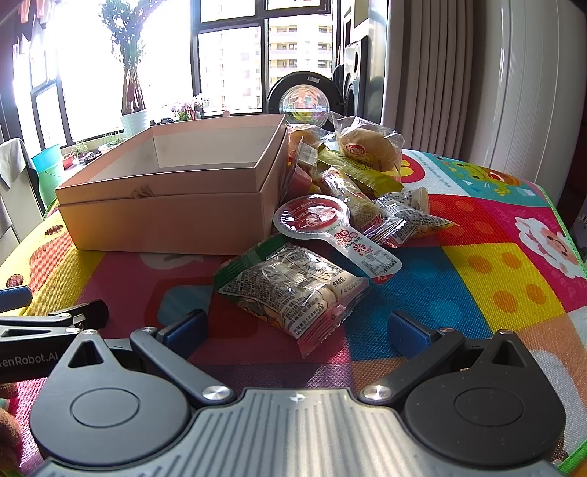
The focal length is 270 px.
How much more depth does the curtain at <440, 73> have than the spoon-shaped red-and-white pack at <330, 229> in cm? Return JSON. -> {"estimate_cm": 41.5}
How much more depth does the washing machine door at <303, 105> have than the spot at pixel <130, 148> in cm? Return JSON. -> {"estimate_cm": 136.7}
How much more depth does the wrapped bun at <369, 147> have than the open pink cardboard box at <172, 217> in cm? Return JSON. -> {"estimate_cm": 9.6}
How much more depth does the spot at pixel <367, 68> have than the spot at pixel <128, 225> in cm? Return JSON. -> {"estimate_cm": 79.0}
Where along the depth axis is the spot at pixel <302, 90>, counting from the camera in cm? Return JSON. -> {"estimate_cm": 153.3}
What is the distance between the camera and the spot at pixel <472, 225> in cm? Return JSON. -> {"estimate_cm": 23.5}
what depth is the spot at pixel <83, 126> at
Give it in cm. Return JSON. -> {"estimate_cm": 234.8}
